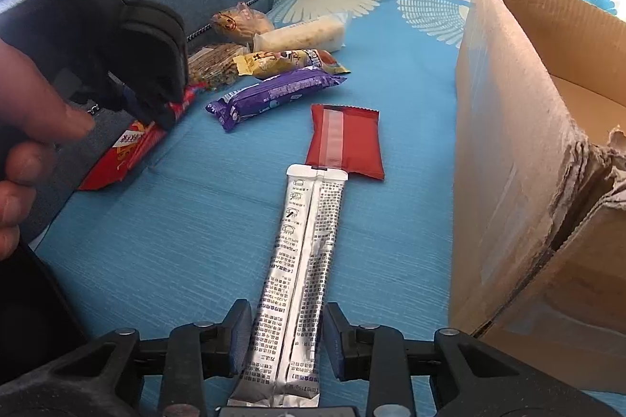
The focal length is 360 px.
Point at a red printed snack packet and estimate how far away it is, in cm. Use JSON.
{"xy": [344, 139], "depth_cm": 26.0}
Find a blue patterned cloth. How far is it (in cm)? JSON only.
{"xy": [159, 251], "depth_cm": 21.4}
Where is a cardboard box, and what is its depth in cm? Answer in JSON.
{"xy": [563, 225], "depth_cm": 7.9}
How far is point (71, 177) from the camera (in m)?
0.25
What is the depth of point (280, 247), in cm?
20.2
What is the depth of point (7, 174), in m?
0.11
